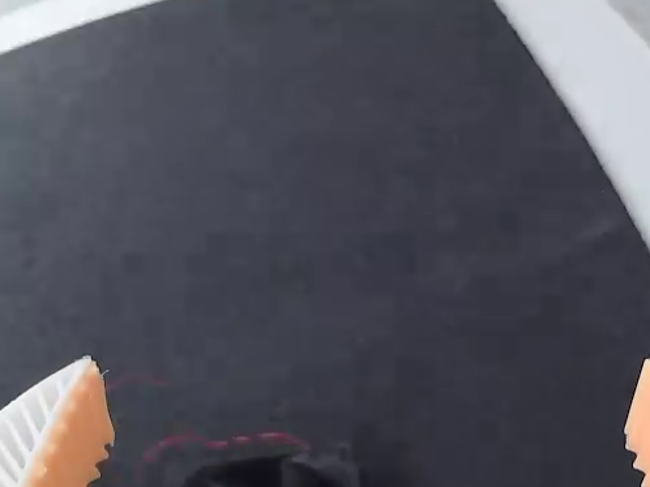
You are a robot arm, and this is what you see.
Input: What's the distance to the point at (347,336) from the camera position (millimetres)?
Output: That's 444mm.
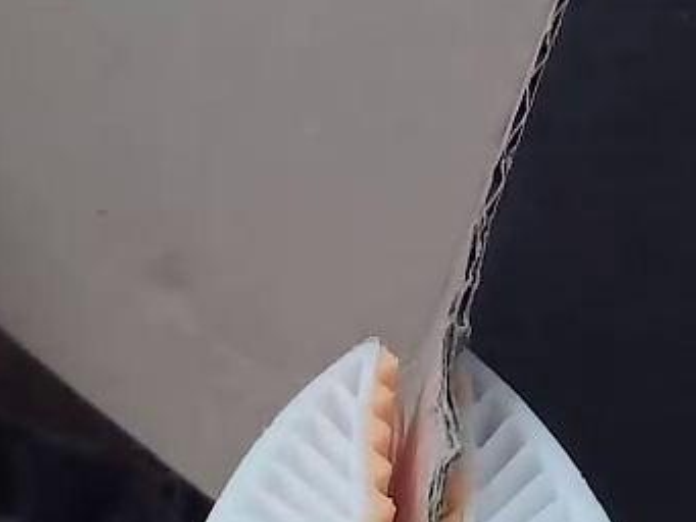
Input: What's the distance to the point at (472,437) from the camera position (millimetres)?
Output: That's 134mm.
